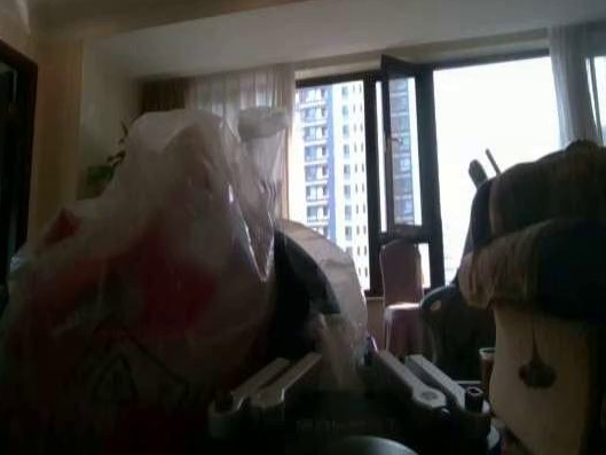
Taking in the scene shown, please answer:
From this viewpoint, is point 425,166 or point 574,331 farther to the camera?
point 425,166

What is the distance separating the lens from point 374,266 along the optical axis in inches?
148.18

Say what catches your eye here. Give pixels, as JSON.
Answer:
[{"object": "liner", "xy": [141, 288]}]

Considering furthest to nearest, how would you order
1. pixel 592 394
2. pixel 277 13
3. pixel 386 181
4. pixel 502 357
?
1. pixel 386 181
2. pixel 277 13
3. pixel 502 357
4. pixel 592 394

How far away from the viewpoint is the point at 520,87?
366.5cm

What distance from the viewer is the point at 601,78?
3.333 metres

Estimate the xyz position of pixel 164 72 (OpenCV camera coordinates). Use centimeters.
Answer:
(-147.2, -123.2, 398.3)

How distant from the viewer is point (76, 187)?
3155 mm

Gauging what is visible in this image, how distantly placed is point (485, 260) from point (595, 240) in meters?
0.456

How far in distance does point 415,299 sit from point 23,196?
3432mm

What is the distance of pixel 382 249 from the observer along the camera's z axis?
3544mm

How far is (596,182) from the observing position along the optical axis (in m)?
1.462

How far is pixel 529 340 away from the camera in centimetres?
131.4

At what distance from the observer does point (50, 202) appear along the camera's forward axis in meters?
3.101

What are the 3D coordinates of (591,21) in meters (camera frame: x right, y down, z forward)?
(2.615, -1.402, 3.240)

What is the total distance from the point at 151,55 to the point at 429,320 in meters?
3.109

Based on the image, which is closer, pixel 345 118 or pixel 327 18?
pixel 327 18

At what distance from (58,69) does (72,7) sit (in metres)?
0.417
